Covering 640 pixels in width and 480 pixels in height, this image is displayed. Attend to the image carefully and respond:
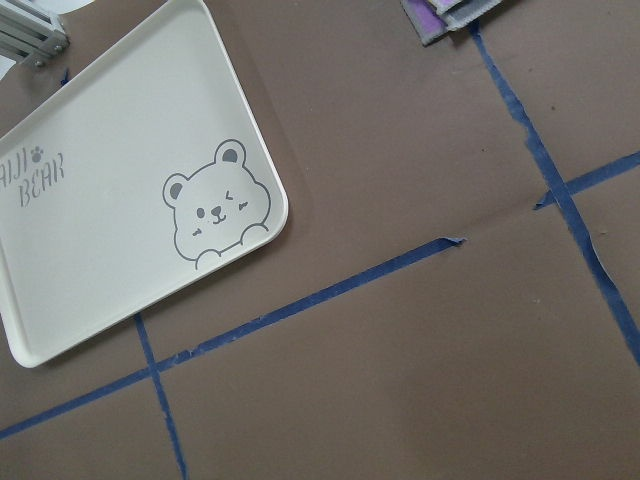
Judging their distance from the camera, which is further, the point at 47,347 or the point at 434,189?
the point at 47,347

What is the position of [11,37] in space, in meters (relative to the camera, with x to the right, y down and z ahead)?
(-0.327, -0.213, 0.485)

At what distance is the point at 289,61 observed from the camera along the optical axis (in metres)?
0.417

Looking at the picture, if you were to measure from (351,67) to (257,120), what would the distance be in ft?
0.321

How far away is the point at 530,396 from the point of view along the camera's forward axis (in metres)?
0.328

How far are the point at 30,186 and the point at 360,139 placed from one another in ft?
1.322

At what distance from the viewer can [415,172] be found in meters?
0.368

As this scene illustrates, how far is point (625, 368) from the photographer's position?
1.006ft

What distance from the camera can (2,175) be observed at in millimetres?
560

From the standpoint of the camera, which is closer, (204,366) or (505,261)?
(505,261)

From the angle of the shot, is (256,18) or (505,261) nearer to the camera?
(505,261)

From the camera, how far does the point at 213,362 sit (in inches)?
16.97

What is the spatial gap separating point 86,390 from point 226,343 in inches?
7.31

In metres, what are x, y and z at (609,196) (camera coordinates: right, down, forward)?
(0.197, -0.029, 0.315)

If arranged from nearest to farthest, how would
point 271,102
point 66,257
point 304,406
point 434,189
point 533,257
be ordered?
point 533,257, point 434,189, point 304,406, point 271,102, point 66,257

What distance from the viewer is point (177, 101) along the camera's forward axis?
46.2 cm

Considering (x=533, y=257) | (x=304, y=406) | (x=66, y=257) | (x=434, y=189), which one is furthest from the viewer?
(x=66, y=257)

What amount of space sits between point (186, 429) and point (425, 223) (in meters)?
0.295

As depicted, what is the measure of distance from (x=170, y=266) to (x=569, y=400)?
35.7cm

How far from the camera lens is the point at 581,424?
315mm

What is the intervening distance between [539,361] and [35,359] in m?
0.509

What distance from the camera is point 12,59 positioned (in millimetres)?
514

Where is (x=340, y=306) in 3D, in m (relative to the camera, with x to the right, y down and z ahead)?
(0.016, 0.057, 0.386)
